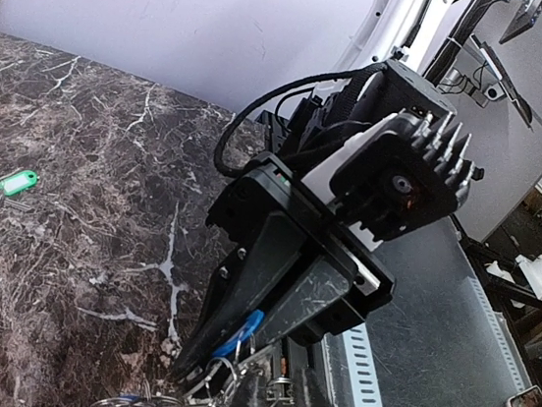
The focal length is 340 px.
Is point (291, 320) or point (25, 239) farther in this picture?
point (25, 239)

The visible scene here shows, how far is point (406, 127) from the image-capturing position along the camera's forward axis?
9.5cm

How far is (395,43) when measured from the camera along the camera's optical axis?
0.26m

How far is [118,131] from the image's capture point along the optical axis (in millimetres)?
439

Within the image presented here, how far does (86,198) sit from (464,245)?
759mm

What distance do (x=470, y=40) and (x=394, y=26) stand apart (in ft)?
1.61

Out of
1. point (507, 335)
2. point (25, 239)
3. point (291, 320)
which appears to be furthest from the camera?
point (507, 335)

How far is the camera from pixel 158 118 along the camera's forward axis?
51.2cm

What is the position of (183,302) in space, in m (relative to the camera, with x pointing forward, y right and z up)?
(0.297, -0.082, -0.091)

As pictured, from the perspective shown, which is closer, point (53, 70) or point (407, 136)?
point (407, 136)

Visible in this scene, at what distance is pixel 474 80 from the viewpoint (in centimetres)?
71.6

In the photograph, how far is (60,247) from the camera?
270mm

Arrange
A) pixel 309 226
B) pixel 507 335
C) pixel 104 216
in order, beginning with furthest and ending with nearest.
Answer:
pixel 507 335, pixel 104 216, pixel 309 226

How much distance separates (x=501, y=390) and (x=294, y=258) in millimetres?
504

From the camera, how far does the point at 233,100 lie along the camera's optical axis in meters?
0.71

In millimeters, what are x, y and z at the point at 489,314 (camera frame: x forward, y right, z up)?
(536, 424, -214)

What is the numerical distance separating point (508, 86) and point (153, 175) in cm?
66.9

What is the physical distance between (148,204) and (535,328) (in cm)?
266.0

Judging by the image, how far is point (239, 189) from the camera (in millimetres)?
163

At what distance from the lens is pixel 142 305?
27.4cm

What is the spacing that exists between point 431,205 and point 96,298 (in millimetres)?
266

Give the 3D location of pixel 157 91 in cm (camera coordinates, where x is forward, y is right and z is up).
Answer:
(57.8, -21.0, 20.6)

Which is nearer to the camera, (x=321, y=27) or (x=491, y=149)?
(x=321, y=27)
